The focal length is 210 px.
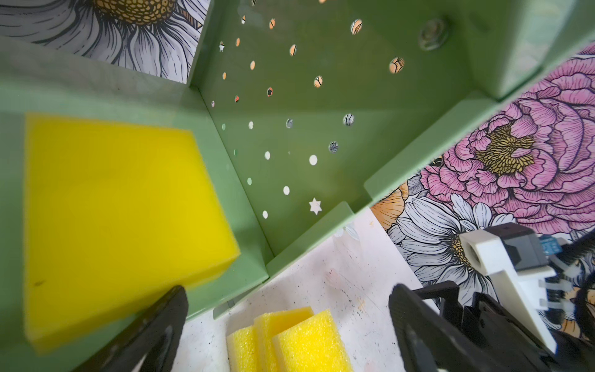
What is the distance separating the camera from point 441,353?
0.066m

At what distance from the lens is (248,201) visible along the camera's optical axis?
0.569 ft

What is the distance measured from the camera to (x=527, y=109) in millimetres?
440

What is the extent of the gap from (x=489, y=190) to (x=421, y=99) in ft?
1.892

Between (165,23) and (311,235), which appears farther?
(165,23)

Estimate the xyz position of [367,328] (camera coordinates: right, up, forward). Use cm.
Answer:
(12.4, -22.3, 33.5)

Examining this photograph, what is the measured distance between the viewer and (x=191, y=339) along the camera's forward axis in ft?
0.660

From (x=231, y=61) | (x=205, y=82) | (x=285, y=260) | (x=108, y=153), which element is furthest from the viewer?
(x=205, y=82)

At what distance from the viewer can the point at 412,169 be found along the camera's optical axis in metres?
0.081

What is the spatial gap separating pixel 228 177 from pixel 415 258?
622 millimetres

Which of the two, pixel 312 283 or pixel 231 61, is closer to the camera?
pixel 231 61

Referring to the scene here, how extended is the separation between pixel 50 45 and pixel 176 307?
1.279 feet

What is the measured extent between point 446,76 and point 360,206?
5.8 cm

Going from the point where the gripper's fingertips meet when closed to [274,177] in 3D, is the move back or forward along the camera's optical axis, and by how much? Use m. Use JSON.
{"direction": "forward", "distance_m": 0.059}

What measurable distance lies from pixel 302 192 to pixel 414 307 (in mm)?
78

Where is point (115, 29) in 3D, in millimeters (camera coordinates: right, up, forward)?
(-245, 196, 293)

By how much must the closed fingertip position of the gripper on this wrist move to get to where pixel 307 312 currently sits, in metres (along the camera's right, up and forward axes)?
(0.021, -0.090, 0.143)

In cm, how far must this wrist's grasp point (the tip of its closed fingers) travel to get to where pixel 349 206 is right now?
5.0

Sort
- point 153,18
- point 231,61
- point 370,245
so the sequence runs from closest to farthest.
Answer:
point 231,61 → point 153,18 → point 370,245

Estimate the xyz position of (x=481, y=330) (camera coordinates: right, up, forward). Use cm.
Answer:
(18.8, -13.9, 20.5)

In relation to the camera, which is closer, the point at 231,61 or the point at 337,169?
the point at 337,169

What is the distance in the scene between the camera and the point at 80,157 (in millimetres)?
91

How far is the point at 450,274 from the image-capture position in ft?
1.775

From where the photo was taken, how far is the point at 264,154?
159 millimetres

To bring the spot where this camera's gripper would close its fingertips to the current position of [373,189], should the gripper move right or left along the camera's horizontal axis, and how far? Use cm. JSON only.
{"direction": "right", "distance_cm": 3.7}

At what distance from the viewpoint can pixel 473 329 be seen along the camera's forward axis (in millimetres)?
218

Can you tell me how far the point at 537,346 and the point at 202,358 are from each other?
281 millimetres
